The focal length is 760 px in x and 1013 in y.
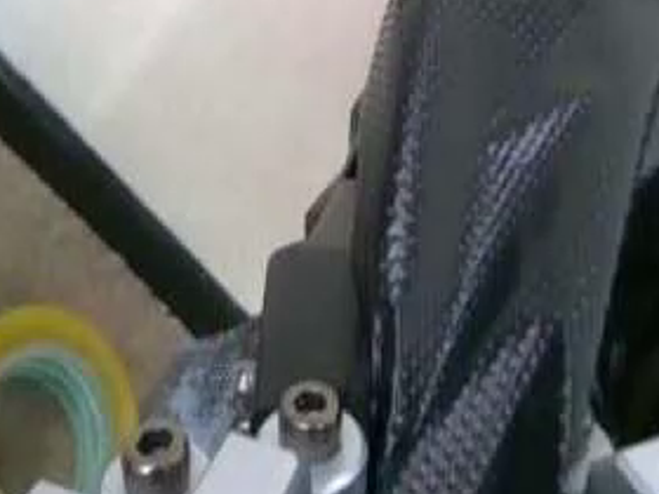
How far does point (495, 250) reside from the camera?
92 millimetres

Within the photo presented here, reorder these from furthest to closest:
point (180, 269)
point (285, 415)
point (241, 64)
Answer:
point (180, 269) > point (241, 64) > point (285, 415)

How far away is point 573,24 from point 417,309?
0.035 metres

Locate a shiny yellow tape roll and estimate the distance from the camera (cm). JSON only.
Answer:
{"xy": [22, 424], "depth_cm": 48.6}

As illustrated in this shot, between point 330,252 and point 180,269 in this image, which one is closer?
point 330,252

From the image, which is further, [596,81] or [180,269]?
[180,269]

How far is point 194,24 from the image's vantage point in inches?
16.64

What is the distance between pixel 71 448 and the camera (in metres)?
0.503

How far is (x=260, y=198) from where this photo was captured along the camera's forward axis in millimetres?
484

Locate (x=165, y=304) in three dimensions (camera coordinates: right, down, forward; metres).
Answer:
(-0.122, 0.032, 0.572)

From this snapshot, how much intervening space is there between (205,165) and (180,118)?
0.030 m

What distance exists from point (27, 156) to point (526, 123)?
1.589 ft

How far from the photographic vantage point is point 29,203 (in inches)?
20.54

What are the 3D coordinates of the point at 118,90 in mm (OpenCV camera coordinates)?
(-129, -72, 464)

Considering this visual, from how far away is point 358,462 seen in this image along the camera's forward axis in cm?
8.8

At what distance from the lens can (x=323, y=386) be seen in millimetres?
91

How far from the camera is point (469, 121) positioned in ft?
0.316

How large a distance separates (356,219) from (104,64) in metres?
0.382
